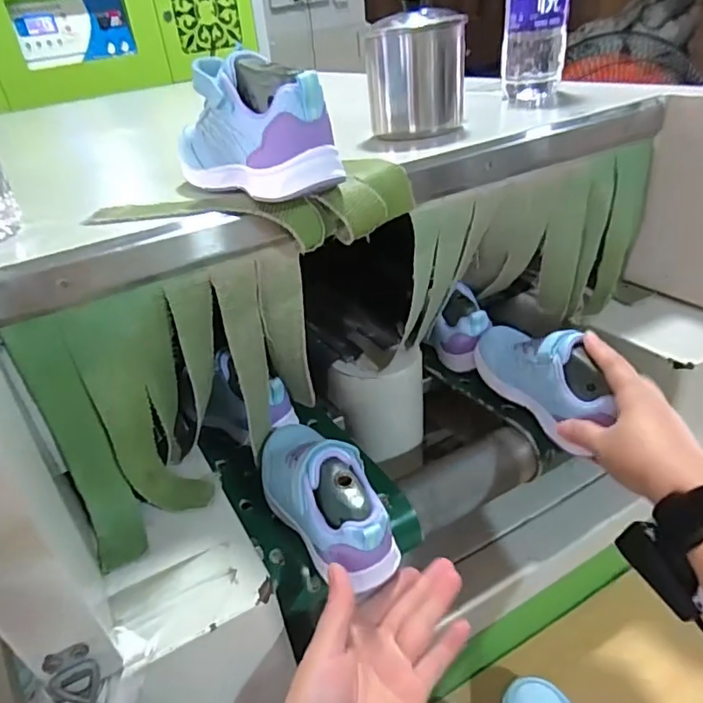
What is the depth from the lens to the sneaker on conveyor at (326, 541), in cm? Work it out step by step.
Edges: (286, 423), (366, 594)
True size across the view ≈ 15.3 cm
Apparent size = √((366 − 286)² + (594 − 423)²) = 189 px
Focal length ≈ 540 px
Distance from the camera = focal length × true size ÷ apparent size = 540 × 15.3 ÷ 189 = 43.7 cm
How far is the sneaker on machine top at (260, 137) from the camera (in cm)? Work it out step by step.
Edges: (178, 151), (338, 151)
True size across the view ≈ 11.3 cm
Apparent size = 338 − 178 = 160 px
Distance from the camera = focal length × true size ÷ apparent size = 540 × 11.3 ÷ 160 = 38.1 cm
